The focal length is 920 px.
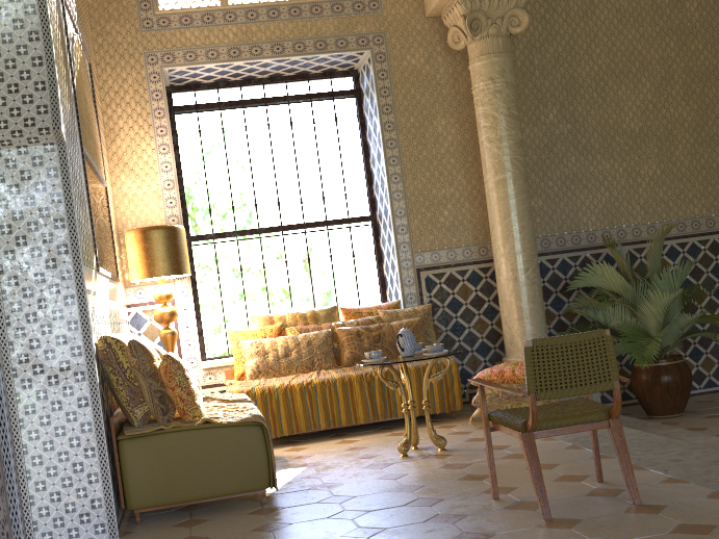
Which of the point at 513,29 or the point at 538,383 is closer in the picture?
the point at 538,383

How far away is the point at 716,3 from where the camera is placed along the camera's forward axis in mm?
13706

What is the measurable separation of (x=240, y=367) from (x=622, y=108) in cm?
655

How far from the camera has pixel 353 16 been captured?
1272 cm

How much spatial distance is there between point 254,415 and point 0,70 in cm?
343

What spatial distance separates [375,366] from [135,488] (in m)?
4.62

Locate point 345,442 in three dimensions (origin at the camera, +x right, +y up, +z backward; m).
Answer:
(-0.16, -2.00, -10.53)

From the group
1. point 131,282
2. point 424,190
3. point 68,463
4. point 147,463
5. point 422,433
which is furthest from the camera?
point 424,190

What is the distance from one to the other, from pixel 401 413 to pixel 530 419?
198 inches

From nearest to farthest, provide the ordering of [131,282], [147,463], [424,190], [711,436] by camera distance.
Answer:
1. [147,463]
2. [711,436]
3. [131,282]
4. [424,190]

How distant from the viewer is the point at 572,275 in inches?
515

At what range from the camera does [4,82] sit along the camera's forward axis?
6.99 m

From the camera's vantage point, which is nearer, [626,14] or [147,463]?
[147,463]

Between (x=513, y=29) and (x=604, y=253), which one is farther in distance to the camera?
(x=604, y=253)

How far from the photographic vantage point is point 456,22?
1234cm

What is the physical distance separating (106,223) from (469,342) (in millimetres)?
5150

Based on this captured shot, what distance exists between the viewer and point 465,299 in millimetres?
12793

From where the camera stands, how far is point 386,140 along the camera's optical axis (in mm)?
12703

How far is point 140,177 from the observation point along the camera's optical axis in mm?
12090

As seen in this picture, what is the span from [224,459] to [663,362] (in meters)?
6.41

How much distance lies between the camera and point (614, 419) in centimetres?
643

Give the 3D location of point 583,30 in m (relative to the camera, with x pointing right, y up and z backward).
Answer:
(3.15, 3.36, -13.30)

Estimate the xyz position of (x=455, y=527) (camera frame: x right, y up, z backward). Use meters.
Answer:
(0.65, -1.75, -6.19)
